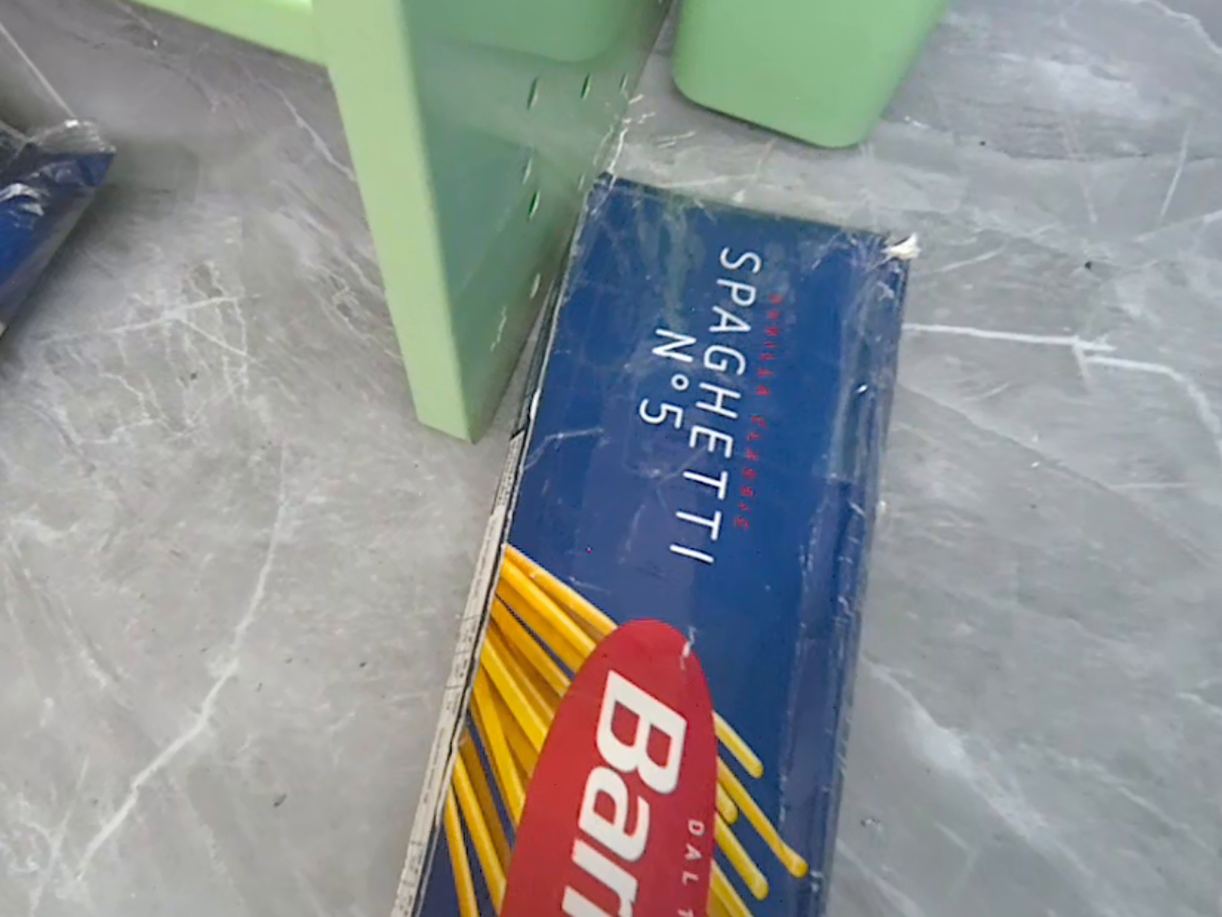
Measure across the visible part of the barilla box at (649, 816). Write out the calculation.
Real size ≈ 7.1 cm
Edge pixels: (429, 770), (828, 854)
Size in the image = sqrt((828 - 429)^2 + (854 - 770)^2) = 408 px
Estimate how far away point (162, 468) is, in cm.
23.7
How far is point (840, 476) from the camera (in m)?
0.198
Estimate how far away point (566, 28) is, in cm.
18.2
